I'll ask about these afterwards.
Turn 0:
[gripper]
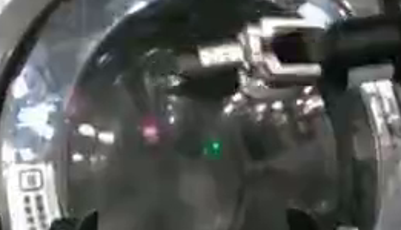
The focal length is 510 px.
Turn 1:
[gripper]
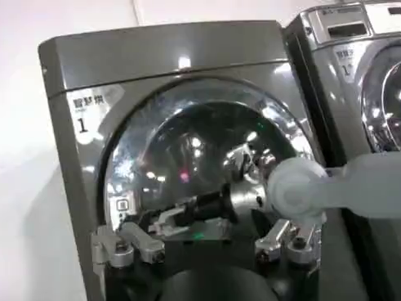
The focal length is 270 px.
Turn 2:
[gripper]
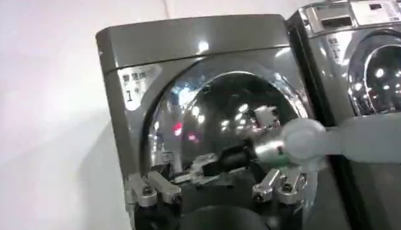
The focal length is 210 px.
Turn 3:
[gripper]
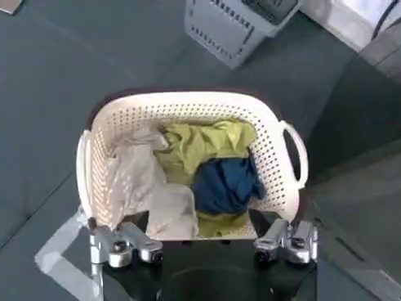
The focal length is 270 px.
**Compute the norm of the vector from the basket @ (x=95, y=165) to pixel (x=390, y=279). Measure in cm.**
65.0

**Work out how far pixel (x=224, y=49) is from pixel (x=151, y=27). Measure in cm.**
23.2

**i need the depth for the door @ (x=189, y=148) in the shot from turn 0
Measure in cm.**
64.9

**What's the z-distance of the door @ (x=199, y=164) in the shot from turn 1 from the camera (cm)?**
66.2

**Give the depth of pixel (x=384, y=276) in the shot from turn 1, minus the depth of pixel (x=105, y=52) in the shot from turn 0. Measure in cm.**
9.4

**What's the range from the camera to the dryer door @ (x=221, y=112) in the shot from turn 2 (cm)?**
62.0

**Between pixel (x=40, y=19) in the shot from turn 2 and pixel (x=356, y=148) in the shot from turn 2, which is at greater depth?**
pixel (x=40, y=19) in the shot from turn 2

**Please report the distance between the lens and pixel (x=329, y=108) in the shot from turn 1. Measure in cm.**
77.7

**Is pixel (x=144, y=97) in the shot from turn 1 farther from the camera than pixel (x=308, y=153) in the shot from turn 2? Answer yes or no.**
Yes.

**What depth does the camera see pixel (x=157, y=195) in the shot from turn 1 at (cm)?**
61.9

